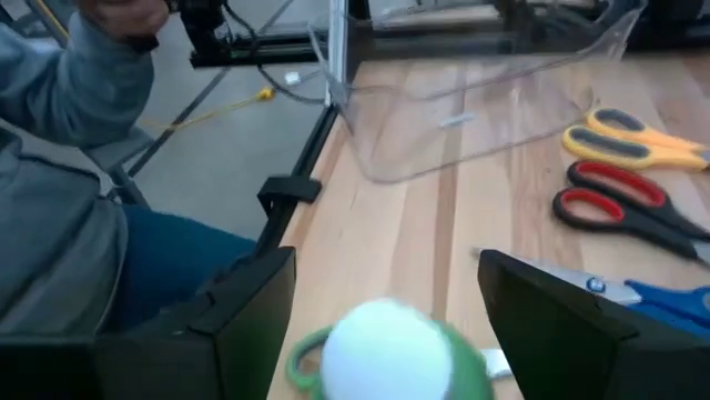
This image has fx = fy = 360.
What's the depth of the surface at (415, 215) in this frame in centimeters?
31.1

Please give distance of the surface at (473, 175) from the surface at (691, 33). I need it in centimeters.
30.9

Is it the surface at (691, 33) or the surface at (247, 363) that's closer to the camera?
surface at (247, 363)

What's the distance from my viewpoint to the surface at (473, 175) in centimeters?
33.1

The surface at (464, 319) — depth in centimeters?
24.1

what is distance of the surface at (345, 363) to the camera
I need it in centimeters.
8.0

